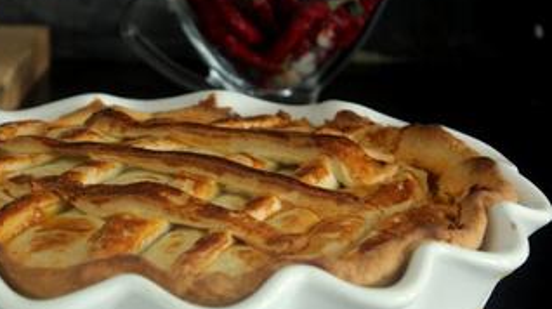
Farther one, the dried red chili pepper seen at (x=233, y=44) or the baked pie seen at (x=179, y=197)?
dried red chili pepper

Checking: how far is the glass bowl seen at (x=276, y=70) from my camera right now? Report lengths in inches.
36.6

Looking at this photo, what's the depth of point (x=337, y=26)? Report lengths in inches.
36.3

What depth does the camera see point (x=49, y=242) at? Report lengths in inches.
26.3

Can you tell if point (x=63, y=78) is closer to the camera than point (x=403, y=273)? (Y/N)
N

How far is it from the glass bowl seen at (x=276, y=70) over to the dried red chili pepper seen at (x=233, y=44)? Report lengths in inches.
1.1

How far is point (x=49, y=242) to the baked pie seen at (x=179, y=197)? Report lengths in inches.
2.3

